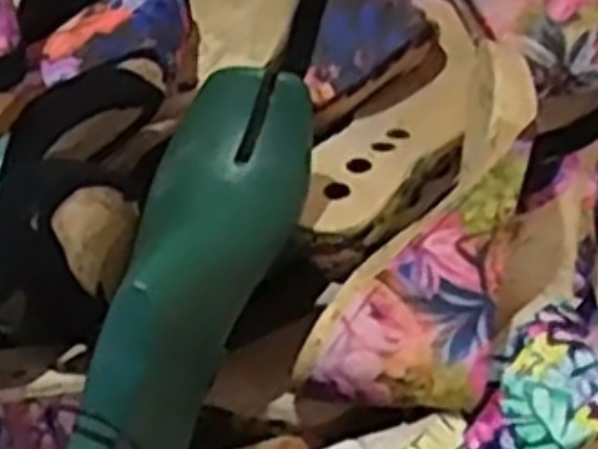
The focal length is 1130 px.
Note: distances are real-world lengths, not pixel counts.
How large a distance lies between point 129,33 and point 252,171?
0.129 meters

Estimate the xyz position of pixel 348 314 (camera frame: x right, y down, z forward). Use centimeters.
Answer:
(2.5, 4.5, 57.0)

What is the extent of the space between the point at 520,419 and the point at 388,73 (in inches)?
9.07

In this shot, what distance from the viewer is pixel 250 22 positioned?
2.340 feet

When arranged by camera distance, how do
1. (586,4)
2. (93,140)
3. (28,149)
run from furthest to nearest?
(586,4) > (93,140) > (28,149)

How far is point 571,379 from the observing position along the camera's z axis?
0.616m

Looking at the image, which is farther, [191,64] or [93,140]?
[191,64]

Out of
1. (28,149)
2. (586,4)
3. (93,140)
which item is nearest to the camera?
(28,149)

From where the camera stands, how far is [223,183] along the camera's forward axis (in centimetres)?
57.1

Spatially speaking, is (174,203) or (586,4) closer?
(174,203)

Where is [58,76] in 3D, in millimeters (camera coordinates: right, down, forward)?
(-135, -83, 629)

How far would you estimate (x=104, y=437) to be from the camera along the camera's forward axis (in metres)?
0.503

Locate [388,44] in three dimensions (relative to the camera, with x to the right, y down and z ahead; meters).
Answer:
(0.055, -0.111, 0.704)

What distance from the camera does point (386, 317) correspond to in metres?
0.580

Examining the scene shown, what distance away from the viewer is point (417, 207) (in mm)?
712

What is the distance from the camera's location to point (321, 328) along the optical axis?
0.566 meters

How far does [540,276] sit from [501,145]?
0.387 feet

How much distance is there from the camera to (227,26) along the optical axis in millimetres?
725

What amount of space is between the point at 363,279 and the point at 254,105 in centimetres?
10.5

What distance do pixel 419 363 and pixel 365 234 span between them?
0.082 meters

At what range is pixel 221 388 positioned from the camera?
2.093 feet

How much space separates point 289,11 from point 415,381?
256 millimetres

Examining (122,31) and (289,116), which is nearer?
(289,116)
